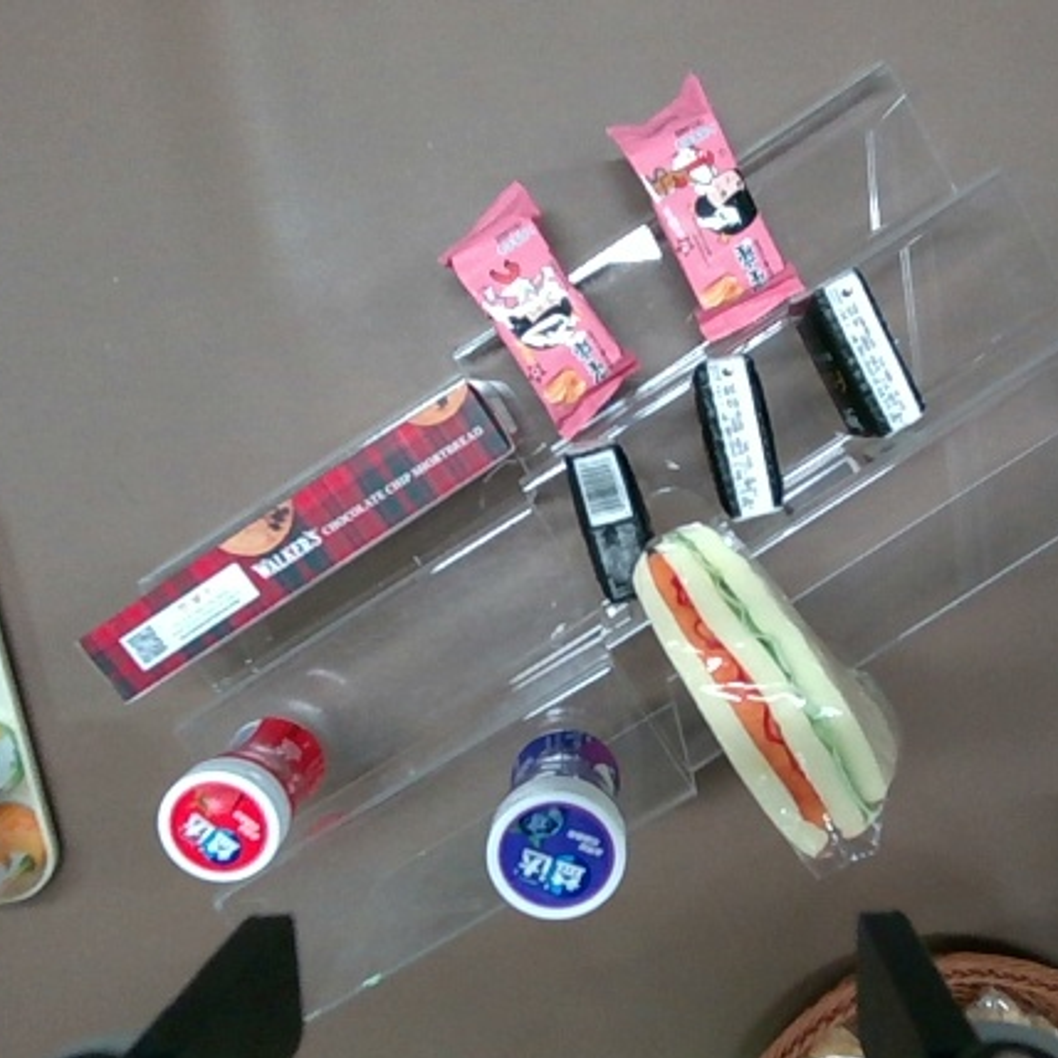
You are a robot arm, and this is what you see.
- How wide do my fingers need to spread to hold the blue-lid cup @ column 562, row 844 (mm)?
= 51
- gripper aperture needed for the red-lid cup @ column 223, row 816 (mm)?
= 50
- What size is the red-lid cup @ column 223, row 816 along its longest edge (mm)?
= 92
- What distance separates the blue-lid cup @ column 562, row 844 from the plaid biscuit box @ column 302, row 532 (mm)?
= 208
- For this image, determine the depth of the red-lid cup @ column 223, row 816. [mm]
= 426
